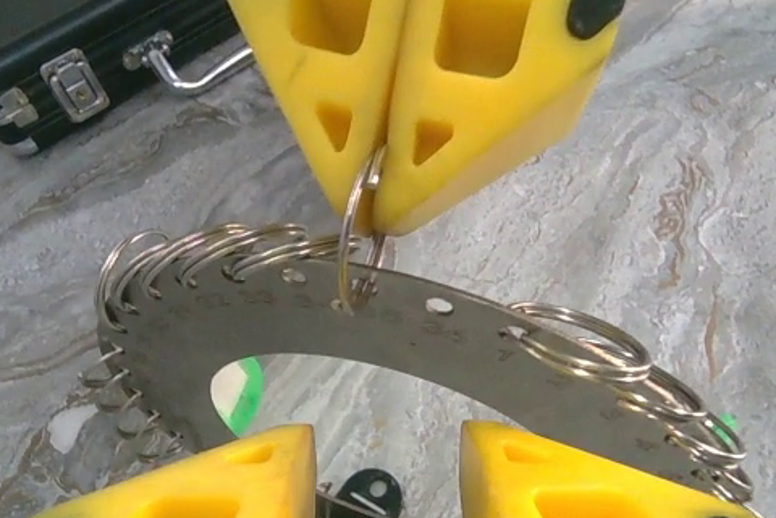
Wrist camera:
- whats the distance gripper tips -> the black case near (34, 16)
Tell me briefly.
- About 37.9 cm straight-line.
